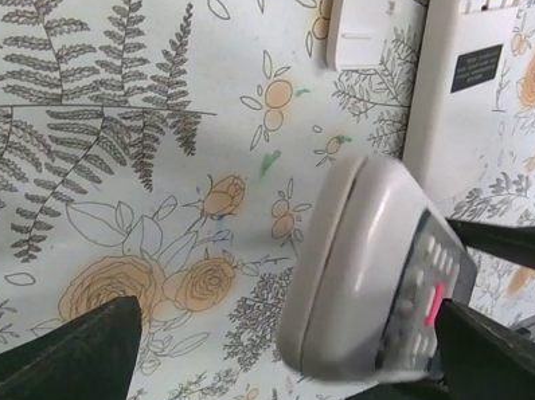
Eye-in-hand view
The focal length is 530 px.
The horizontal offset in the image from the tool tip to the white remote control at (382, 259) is 22 mm to the right.
